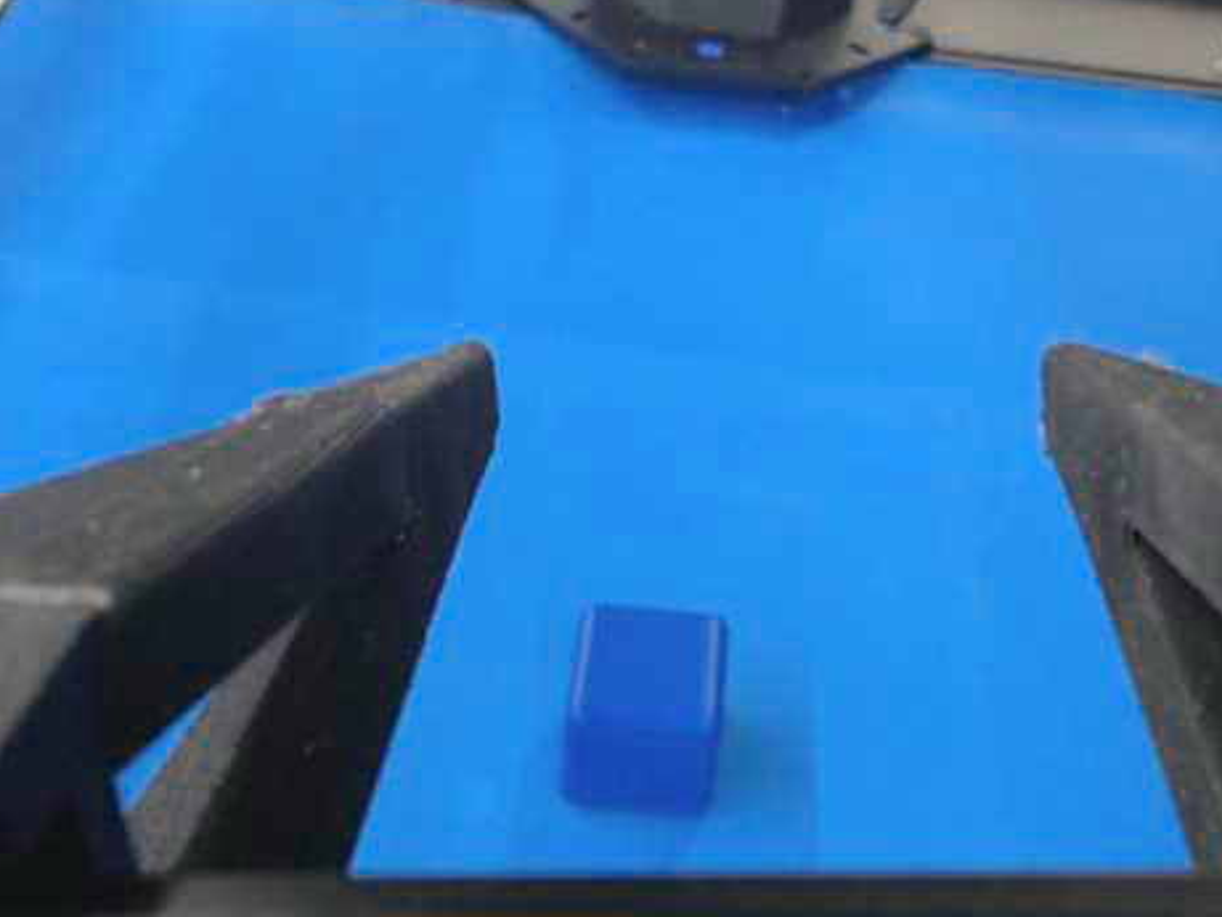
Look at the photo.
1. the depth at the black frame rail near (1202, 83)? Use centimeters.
82.4
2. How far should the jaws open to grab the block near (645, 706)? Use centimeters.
3.8
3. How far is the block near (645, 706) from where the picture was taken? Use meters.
0.440
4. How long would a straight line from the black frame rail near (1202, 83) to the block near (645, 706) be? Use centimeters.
49.6
